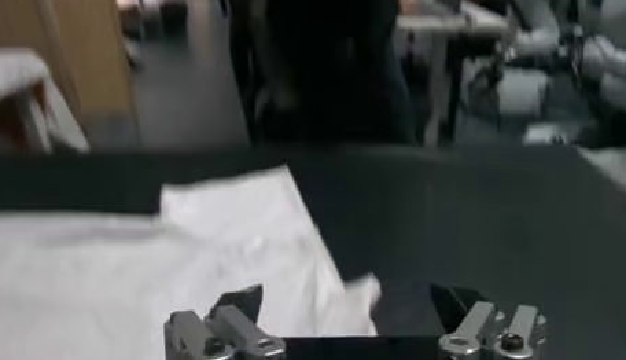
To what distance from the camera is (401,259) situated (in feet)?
1.63

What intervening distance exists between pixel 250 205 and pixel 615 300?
43.4 cm

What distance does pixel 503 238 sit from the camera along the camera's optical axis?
520 mm

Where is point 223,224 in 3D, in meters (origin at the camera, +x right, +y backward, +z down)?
(-0.114, -0.580, 0.057)

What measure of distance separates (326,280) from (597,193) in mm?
406

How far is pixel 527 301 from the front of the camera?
426mm

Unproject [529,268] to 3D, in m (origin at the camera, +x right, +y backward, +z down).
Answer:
(0.230, -0.470, 0.094)

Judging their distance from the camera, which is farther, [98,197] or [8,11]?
[8,11]

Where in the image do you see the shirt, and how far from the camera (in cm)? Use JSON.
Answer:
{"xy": [91, 285], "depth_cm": 48.6}

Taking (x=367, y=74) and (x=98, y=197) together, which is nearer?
(x=98, y=197)

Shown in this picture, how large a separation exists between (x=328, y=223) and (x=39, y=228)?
37.6 cm

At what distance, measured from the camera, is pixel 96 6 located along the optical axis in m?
2.34

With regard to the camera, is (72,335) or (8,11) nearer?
(72,335)

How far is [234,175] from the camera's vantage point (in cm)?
70.7

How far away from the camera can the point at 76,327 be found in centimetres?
43.0

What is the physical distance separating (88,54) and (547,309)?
2.44m

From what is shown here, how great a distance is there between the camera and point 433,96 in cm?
159.0

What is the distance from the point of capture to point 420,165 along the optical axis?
702 millimetres
